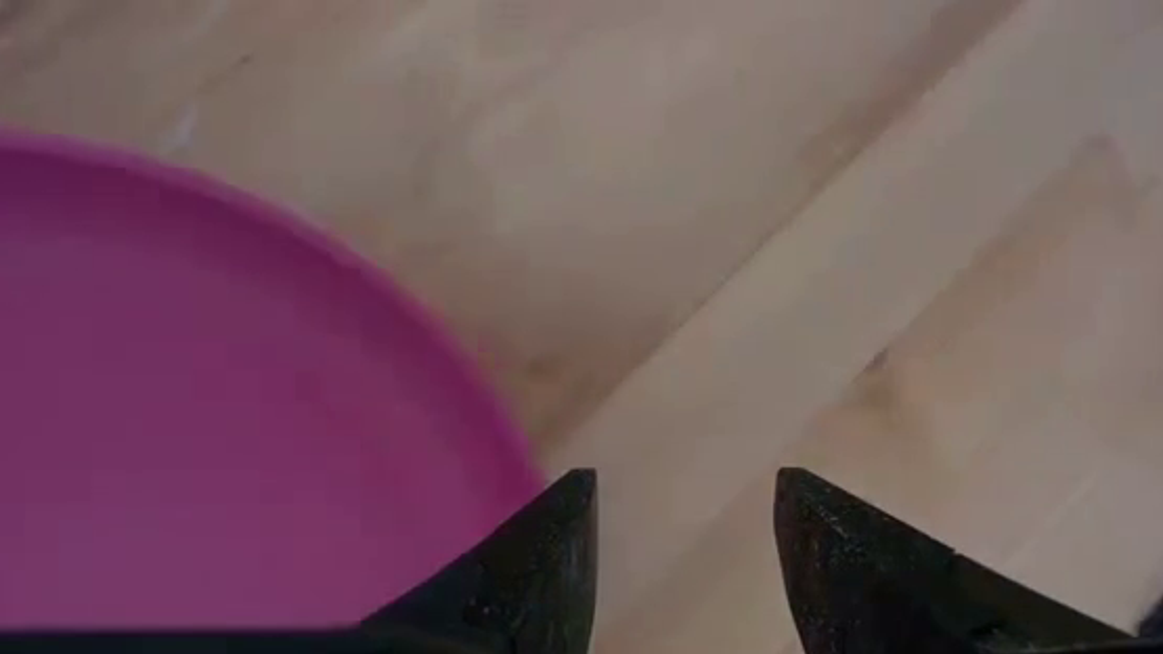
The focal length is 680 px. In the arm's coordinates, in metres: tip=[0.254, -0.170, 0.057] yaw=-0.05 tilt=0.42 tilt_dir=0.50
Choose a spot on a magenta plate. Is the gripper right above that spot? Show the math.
Magenta plate: pixel (191, 399)
Going straight down, the gripper lands at: (581, 427)
Error right in the image ≈ -0.084 m
Error up in the image ≈ 0.012 m
Image right, in the arm's axes = (cos(yaw), sin(yaw)) = (cos(-0.05), sin(-0.05)) = (0.999, -0.050)
Image up, in the arm's axes = (-sin(yaw), cos(yaw)) = (0.050, 0.999)
Move = error right · image right + error up · image up = -0.084 · (0.999, -0.050) + 0.012 · (0.050, 0.999) = (-0.083, 0.016) m
New position = tip + move = (0.254, -0.170) + (-0.083, 0.016) = (0.171, -0.154) m
Length of the move = √((-0.083)² + 0.016²) = 0.085 m
Lined up (within 0.02 m)? 0.085 ≥ 0.02, so no
